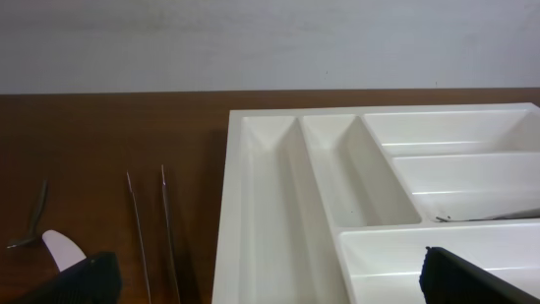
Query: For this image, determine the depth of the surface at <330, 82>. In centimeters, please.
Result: Approximately 61.4 cm
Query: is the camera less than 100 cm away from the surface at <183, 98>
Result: Yep
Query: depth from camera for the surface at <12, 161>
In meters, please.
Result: Approximately 0.418 m
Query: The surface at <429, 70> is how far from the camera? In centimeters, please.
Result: Approximately 60.5 cm
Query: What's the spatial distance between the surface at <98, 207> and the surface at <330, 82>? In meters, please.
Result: Approximately 0.447 m
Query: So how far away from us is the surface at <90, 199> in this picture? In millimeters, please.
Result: Approximately 359 mm
